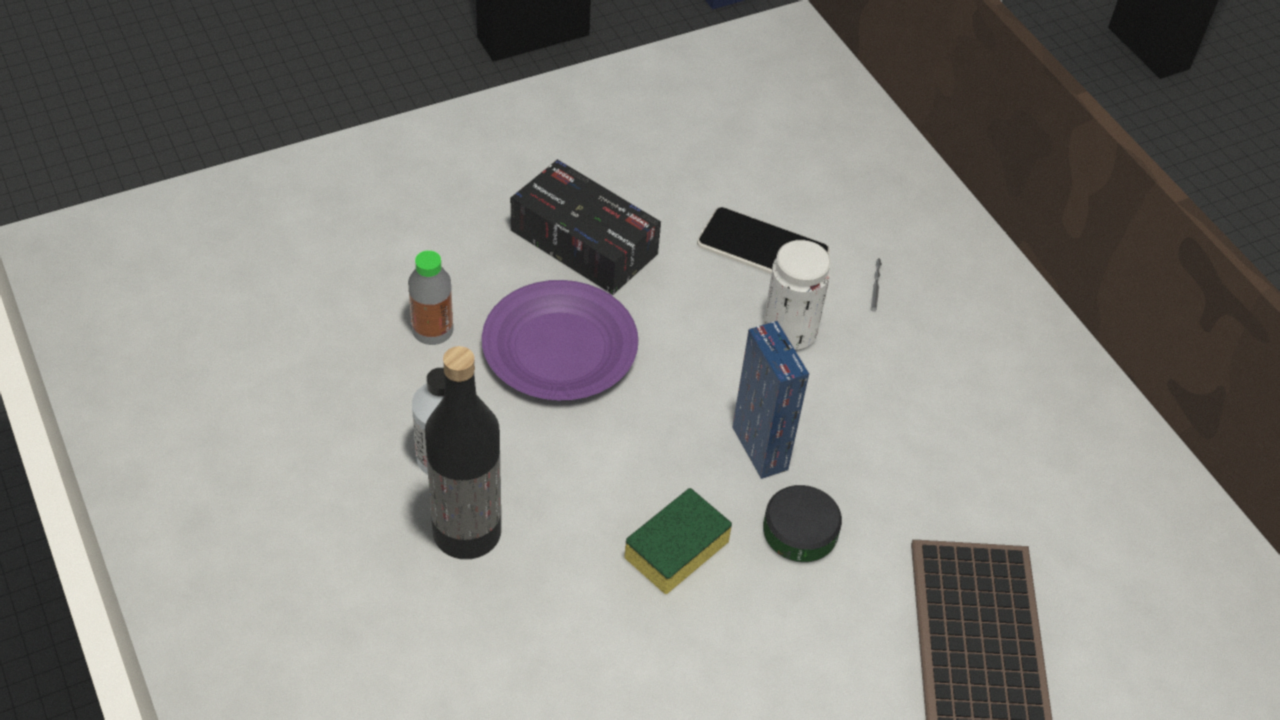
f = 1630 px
Estimate the real-world distance between the box at <585, 226> and the phone at <747, 239>. (in meters) Tell me briefly.
The distance separating the box at <585, 226> and the phone at <747, 239> is roughly 0.22 metres.
Estimate the real-world distance between the bottle at <463, 464> and the point at <981, 616>. (in meters) Tell me briefly.
The distance separating the bottle at <463, 464> and the point at <981, 616> is roughly 0.58 metres.
Estimate the real-world distance between the point at <577, 702> and the point at <572, 619>. (in meters) Tell me briefly.
The distance separating the point at <577, 702> and the point at <572, 619> is roughly 0.10 metres.
Estimate the real-world distance between the point at <583, 375> and the point at <959, 134>. (in meters) Tell me briefly.
The distance separating the point at <583, 375> and the point at <959, 134> is roughly 0.63 metres.
